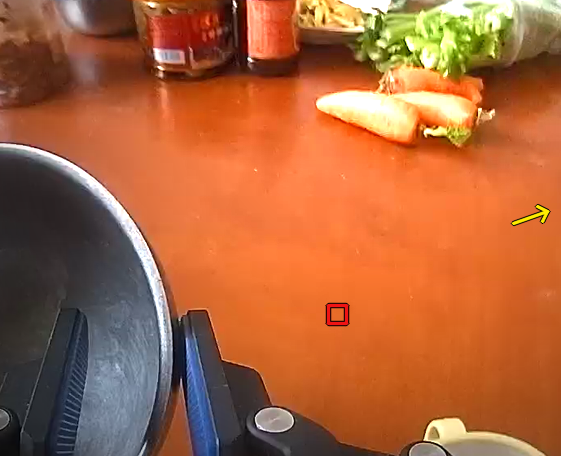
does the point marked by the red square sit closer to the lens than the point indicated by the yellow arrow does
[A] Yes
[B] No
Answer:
A
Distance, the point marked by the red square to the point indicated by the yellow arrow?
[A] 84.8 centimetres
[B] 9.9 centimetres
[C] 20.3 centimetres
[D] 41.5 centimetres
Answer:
C
